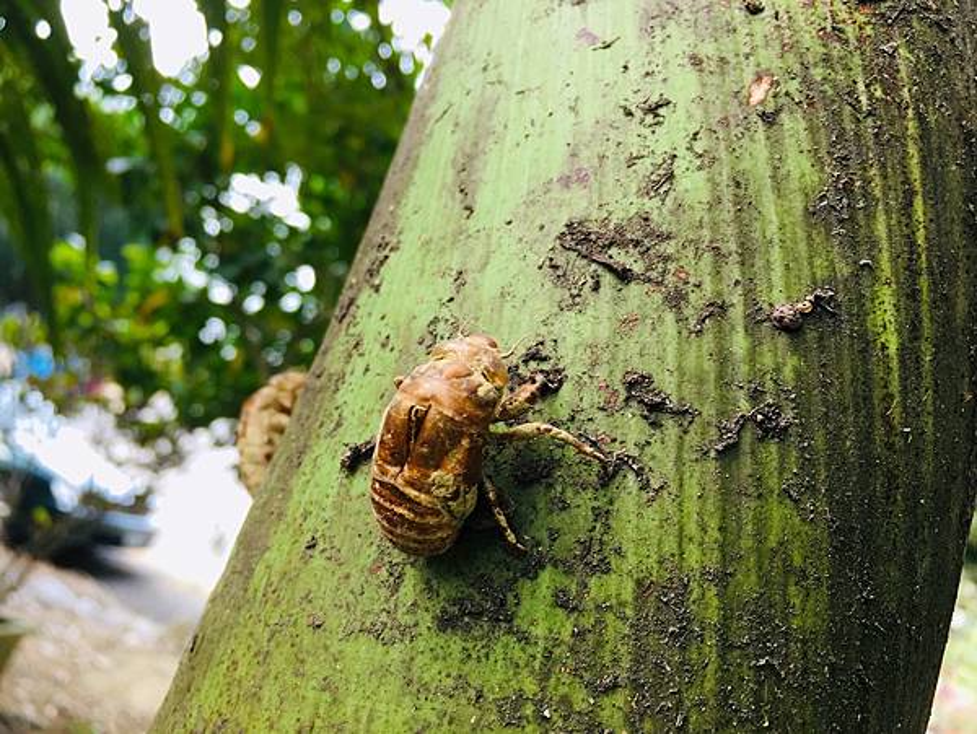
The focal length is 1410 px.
The estimated depth of the blurred cicada shell near (266, 425) from the camera is 10.5 inches.
From the viewpoint of this photo, the surface at (806, 596) is 6.1 inches away.
The brown insect shell near (443, 423) and the blurred cicada shell near (266, 425) are 4.1 inches apart.
The camera sees the brown insect shell near (443, 423) at a depth of 6.7 inches.
A string stretched from the surface at (520, 493) to the surface at (591, 480) would measure 0.4 inches.
The surface at (591, 480) sits 6.3 inches from the camera.
Relative to the camera, the surface at (520, 493) sits at a depth of 6.5 inches.
The 3D distance between the surface at (642, 581) and the surface at (806, 596) comes to 0.7 inches.
